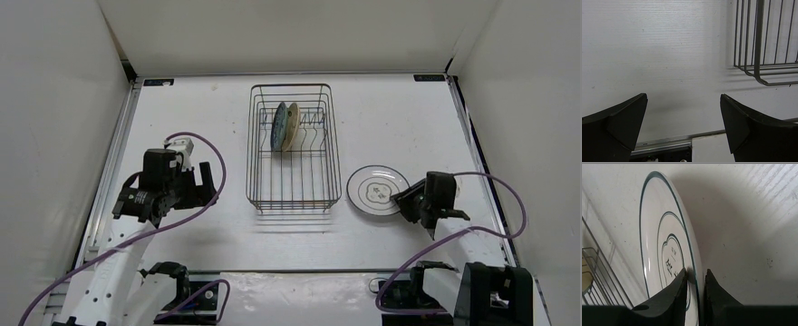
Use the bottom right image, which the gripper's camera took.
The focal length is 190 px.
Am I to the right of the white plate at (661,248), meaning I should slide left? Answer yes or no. Yes.
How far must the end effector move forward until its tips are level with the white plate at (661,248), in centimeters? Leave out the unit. 4.7
